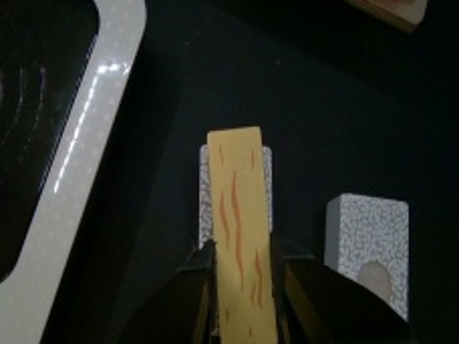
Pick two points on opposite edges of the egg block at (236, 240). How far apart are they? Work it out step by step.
Physical size ~ 2.3 cm
Opposite edges: (214, 242), (268, 239)
Size in the image = sqrt((268 - 214)**2 + (242 - 239)**2) = 54 px
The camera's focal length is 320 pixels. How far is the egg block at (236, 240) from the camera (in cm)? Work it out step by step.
Distance from the camera = focal length * physical size / size in the image = 320 * 2.3 / 54 = 13.6 cm
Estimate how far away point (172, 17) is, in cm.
18.3
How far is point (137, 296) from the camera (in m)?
0.163
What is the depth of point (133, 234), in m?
0.167
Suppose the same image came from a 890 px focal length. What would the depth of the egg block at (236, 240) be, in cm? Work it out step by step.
Distance from the camera = focal length * physical size / size in the image = 890 * 2.3 / 54 = 37.9 cm
